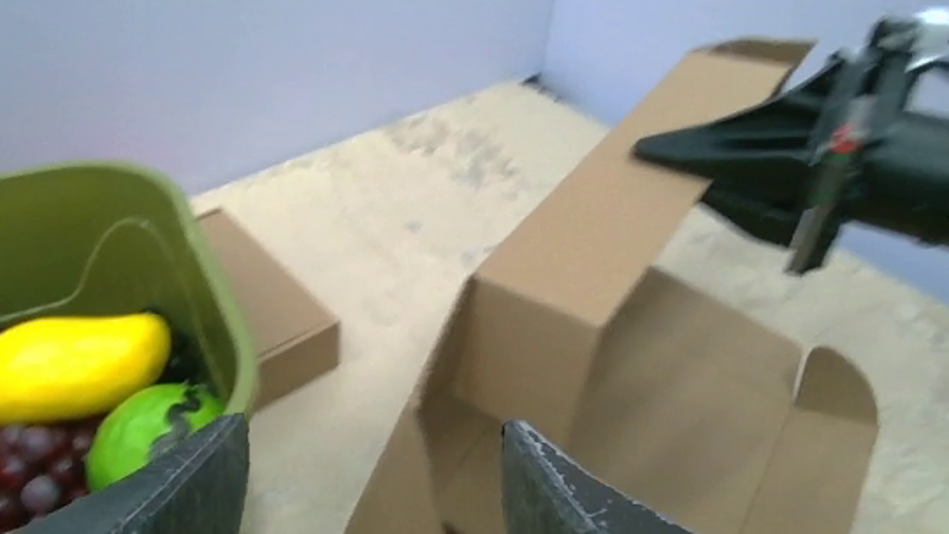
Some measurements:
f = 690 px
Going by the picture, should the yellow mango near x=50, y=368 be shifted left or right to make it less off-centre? right
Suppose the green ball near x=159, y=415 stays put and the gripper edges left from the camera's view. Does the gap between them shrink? yes
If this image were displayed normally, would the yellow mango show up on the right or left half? left
